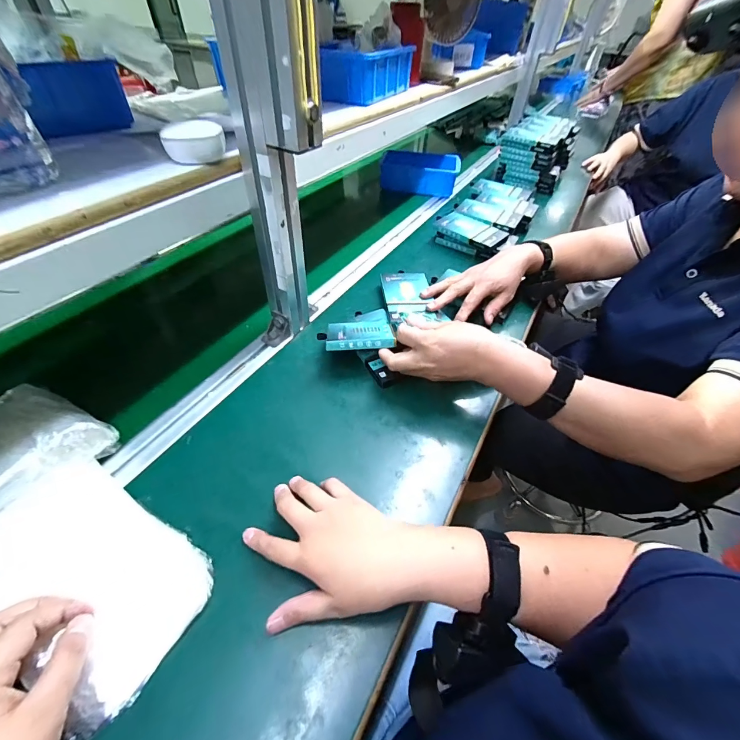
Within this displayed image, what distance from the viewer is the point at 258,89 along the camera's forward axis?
0.315 m

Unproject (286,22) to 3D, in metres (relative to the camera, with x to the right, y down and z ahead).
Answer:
(-0.064, -0.269, 0.272)

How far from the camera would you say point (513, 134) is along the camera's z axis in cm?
92.3

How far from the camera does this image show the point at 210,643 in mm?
290

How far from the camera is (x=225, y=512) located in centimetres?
34.8

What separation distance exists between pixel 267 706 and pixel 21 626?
0.597 ft

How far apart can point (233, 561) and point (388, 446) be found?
18.8 centimetres

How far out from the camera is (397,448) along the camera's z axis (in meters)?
0.411

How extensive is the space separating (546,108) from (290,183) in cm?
197.0

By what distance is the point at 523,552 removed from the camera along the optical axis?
274 mm

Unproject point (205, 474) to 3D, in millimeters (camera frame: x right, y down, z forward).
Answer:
(-172, 109, 377)

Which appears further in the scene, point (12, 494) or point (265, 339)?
point (265, 339)

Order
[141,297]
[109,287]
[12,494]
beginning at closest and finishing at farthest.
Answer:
[12,494] < [109,287] < [141,297]

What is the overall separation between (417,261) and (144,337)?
1.929 ft

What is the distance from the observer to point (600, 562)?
0.271m

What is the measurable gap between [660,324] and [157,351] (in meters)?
0.958

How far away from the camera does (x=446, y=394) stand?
0.463 meters

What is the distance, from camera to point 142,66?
477 millimetres

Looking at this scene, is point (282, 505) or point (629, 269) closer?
point (282, 505)

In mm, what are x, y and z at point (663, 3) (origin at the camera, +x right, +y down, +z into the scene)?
(1101, -1373, 1282)

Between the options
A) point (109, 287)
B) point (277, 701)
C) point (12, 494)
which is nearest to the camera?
point (277, 701)

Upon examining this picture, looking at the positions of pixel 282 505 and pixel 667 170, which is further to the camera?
pixel 667 170

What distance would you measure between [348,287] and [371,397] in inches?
10.13
